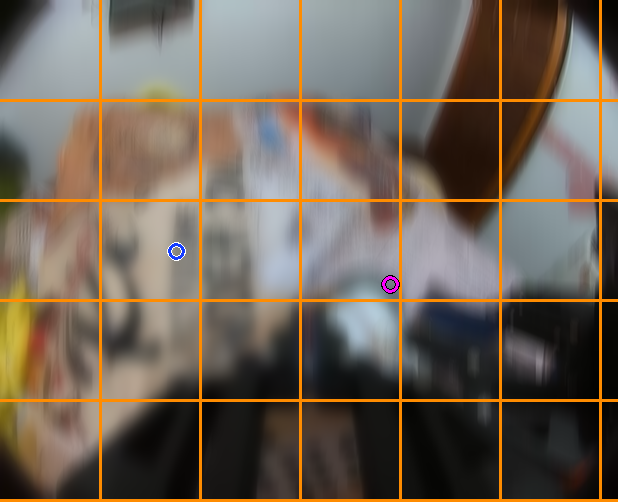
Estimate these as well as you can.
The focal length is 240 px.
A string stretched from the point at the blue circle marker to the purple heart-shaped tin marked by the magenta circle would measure 0.179 meters.
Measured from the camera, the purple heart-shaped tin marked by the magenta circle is 0.176 meters away.
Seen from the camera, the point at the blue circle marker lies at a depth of 0.181 meters.
